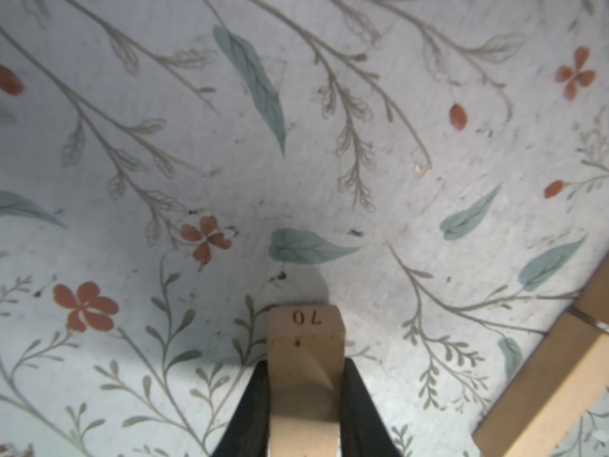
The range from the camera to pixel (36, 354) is 0.086 m.
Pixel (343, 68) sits 0.074 m from the camera.
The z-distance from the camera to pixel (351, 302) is 0.097 m.
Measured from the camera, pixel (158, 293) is 0.086 m away.
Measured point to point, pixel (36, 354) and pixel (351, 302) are 0.111 m apart.
